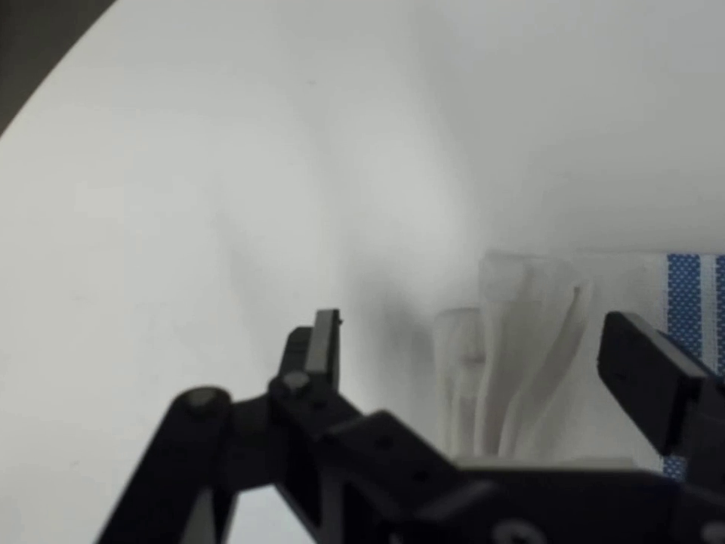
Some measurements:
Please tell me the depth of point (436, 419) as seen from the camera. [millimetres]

Around 205 millimetres

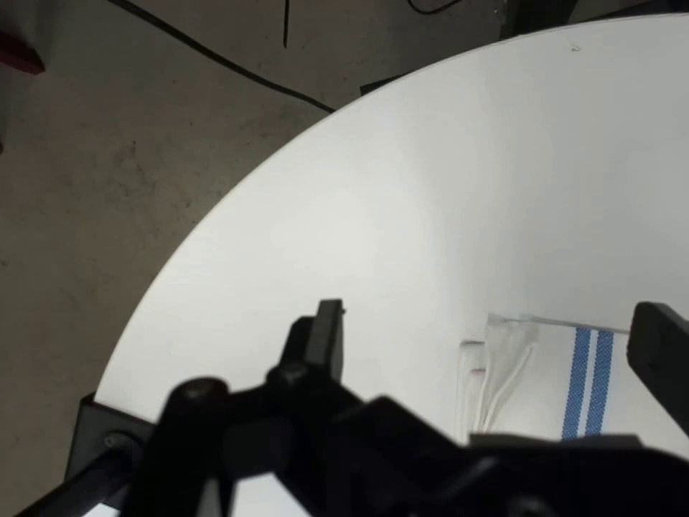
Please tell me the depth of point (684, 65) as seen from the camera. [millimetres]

Around 319 millimetres

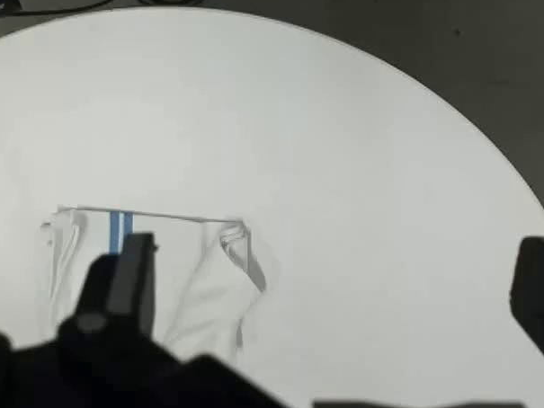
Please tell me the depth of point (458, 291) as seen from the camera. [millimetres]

Around 694 millimetres

